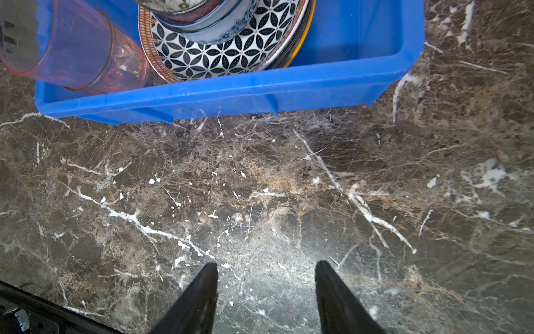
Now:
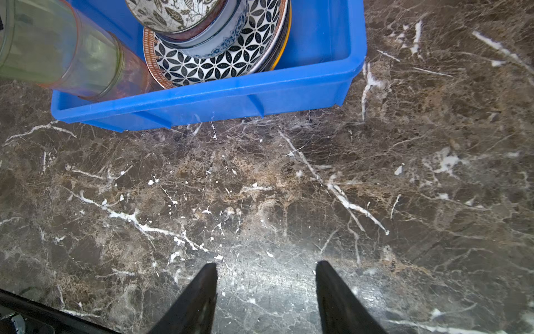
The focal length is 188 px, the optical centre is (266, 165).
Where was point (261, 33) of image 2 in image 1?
[278, 14]
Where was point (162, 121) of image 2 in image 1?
[163, 115]
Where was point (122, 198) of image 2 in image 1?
[121, 196]
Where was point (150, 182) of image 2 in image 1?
[151, 181]
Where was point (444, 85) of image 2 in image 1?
[496, 84]
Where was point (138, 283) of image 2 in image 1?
[142, 286]
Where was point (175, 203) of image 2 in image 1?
[179, 205]
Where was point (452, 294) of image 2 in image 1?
[485, 322]
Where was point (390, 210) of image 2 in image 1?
[419, 226]
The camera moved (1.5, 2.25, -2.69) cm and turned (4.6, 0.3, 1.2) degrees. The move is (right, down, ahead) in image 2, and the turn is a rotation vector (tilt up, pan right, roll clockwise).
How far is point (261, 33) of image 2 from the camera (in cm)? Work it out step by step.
Same point in image 1: (278, 14)
Lens distortion: small, but non-square pixels can throw off triangulation
Estimated depth ≈ 23.8 cm
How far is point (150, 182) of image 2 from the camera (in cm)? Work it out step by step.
Same point in image 1: (151, 181)
Lens distortion: small
Corrected for the turn = (151, 181) rotated by (-4.6, -0.3, -1.2) degrees = (149, 199)
Disparity in y = 199 - 182 = 17 px
Pixels from centre = 199 - 165 = 34 px
Depth = (focal length · move down - pixels from centre · move ahead) / disparity = (188 · 2.25 - 34 · (-2.69)) / 17 = (423 - (-91.46)) / 17 = 514.46 / 17 = 30.3 cm
